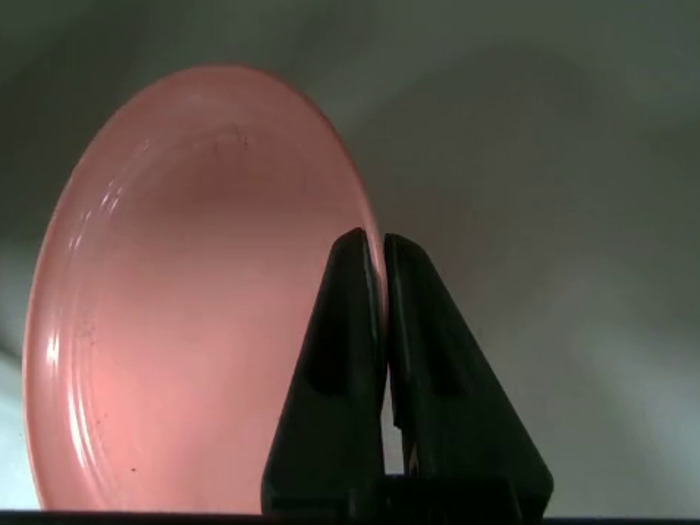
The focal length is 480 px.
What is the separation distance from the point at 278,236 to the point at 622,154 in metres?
0.218

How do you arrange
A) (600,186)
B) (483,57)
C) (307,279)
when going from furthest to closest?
(483,57) → (600,186) → (307,279)

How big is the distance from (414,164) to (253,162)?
0.555 ft

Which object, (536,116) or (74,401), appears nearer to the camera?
(74,401)

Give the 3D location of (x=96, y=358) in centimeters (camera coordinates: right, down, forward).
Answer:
(-10.3, 3.9, 19.1)

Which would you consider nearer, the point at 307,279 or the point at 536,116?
the point at 307,279

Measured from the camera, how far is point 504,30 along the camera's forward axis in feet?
1.283

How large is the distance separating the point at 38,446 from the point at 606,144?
323 mm

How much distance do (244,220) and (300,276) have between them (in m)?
0.032

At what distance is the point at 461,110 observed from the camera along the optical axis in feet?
1.109

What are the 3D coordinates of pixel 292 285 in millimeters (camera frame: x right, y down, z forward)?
(-19, 8, 160)

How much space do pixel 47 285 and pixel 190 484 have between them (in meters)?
0.100

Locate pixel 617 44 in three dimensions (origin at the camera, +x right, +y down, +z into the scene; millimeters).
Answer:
(190, -156, 344)

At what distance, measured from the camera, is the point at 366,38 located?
0.436 m

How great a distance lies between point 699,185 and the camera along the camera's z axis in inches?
9.78

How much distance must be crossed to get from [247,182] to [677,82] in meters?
0.290

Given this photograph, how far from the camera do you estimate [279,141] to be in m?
0.155

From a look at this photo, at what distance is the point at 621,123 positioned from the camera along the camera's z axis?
0.291m

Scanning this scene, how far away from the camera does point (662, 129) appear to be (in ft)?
0.919

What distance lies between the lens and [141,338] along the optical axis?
0.617 feet

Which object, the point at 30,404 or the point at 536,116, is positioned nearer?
the point at 30,404

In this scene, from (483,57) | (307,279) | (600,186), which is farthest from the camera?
(483,57)

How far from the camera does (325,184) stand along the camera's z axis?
14.8 centimetres
